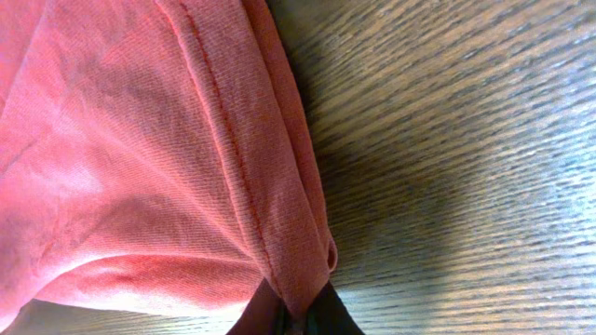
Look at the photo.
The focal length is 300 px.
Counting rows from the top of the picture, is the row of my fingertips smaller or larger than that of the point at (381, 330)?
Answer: smaller
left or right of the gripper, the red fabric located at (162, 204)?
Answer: left
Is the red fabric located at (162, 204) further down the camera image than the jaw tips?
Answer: no
